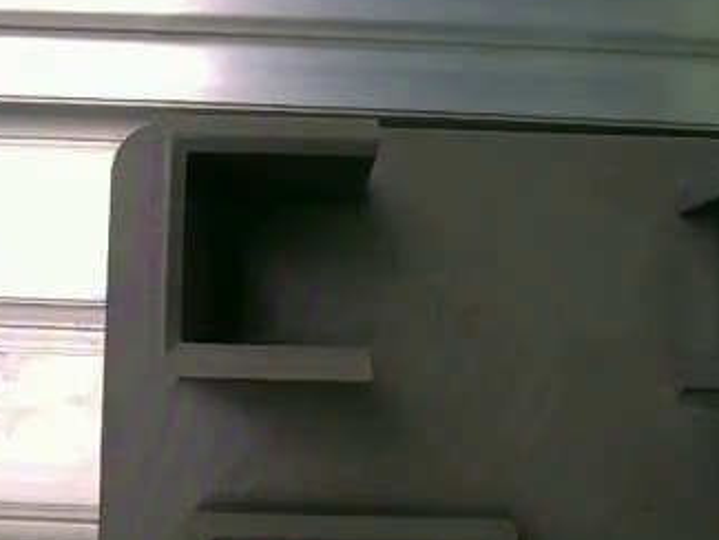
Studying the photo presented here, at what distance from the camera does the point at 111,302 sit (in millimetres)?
164

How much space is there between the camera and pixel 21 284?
170 millimetres

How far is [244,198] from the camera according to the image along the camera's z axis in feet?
0.52

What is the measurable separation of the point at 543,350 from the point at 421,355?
2.3 centimetres

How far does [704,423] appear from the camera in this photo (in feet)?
0.55

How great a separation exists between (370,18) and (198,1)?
35 mm

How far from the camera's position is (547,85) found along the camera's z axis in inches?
7.12

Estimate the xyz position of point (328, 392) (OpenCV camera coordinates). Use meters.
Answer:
(-0.006, 0.023, 0.164)

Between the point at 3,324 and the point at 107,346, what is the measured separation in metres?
0.02

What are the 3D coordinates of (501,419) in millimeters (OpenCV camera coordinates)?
(26, 28, 166)

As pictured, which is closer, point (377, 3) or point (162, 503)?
point (162, 503)

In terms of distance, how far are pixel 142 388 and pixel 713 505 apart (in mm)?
110

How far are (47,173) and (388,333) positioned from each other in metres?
0.07

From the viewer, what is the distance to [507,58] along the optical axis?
181 millimetres

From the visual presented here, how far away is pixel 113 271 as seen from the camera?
0.540ft

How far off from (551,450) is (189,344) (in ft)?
0.25

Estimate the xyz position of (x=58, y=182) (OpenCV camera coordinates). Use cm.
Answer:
(-6.0, -1.7, 17.2)

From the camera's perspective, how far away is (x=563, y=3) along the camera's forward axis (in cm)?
18.3

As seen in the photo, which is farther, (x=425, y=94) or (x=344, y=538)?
(x=425, y=94)

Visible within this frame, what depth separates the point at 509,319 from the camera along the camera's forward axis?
0.17 m
